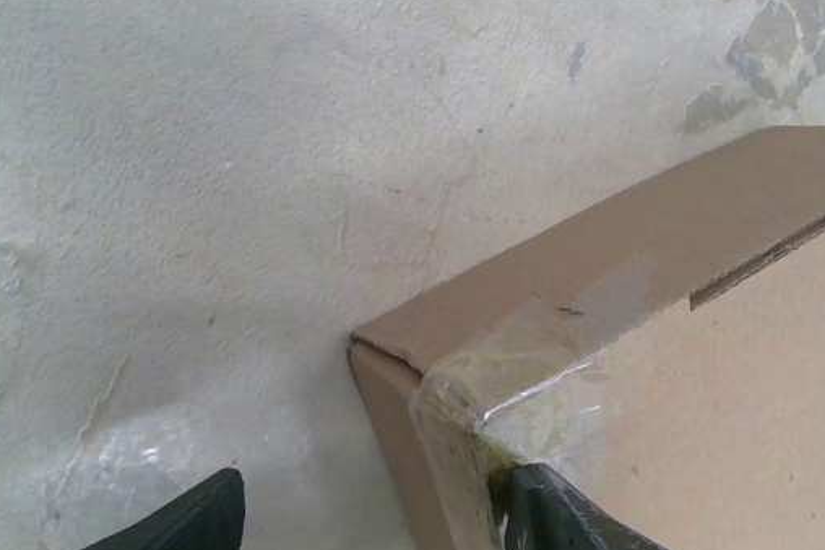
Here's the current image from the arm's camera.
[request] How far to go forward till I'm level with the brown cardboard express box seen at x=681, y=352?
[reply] approximately 2.9 centimeters
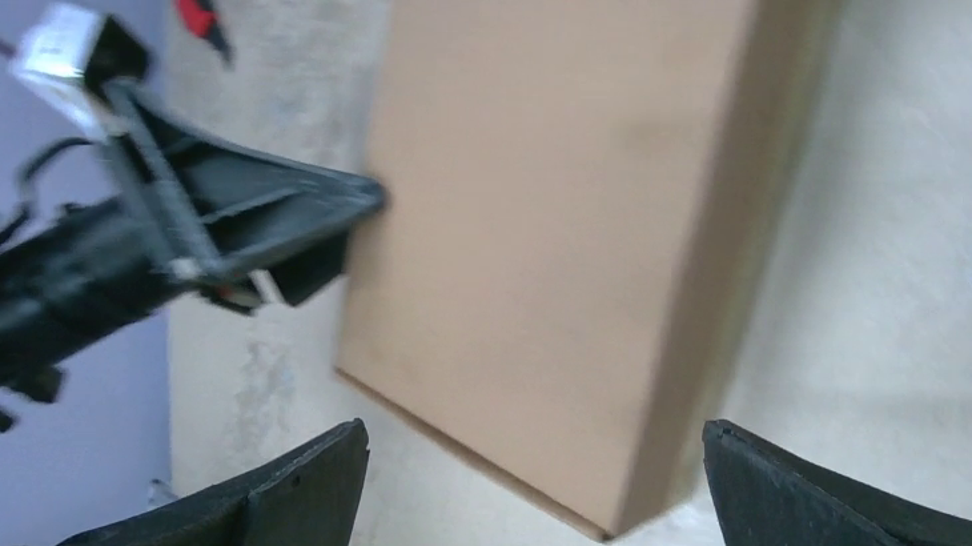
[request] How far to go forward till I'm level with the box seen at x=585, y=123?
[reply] approximately 11.4 centimeters
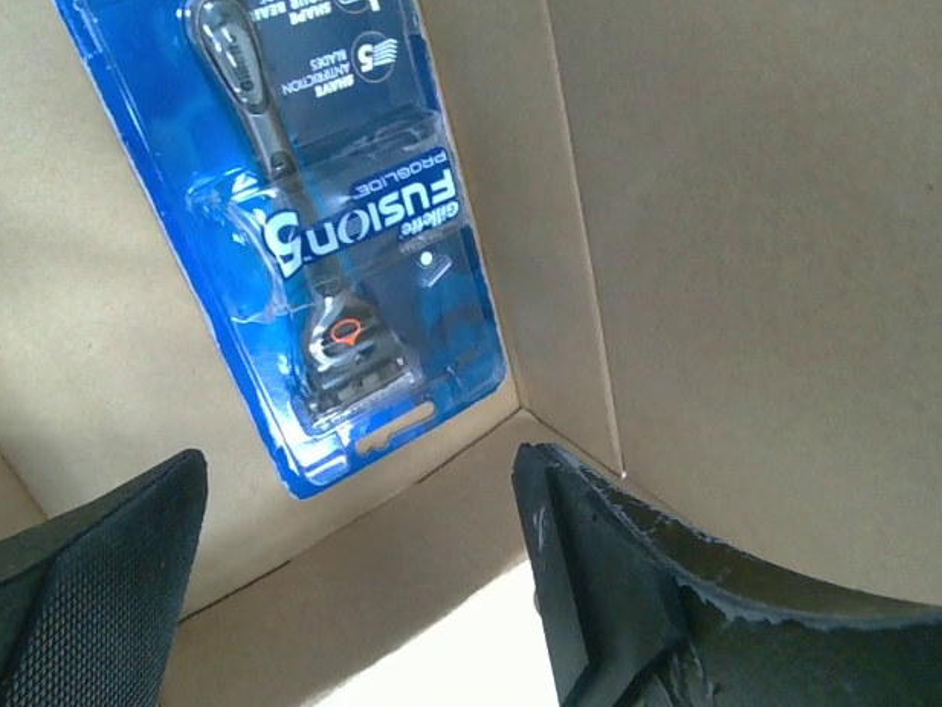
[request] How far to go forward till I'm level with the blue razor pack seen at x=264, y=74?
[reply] approximately 10.6 centimeters
